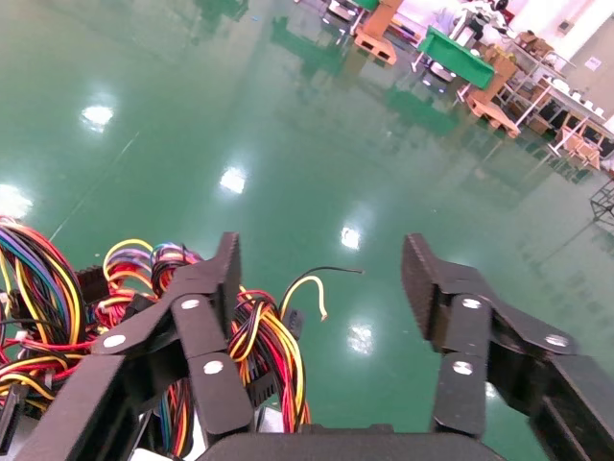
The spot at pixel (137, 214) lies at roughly 161.3 cm from the camera.
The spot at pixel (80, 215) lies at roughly 148.5 cm from the camera.
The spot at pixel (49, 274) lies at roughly 20.9 cm from the camera.
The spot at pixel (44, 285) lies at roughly 21.0 cm from the camera.
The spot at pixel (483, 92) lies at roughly 529.8 cm from the camera.
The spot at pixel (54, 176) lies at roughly 154.6 cm from the camera.
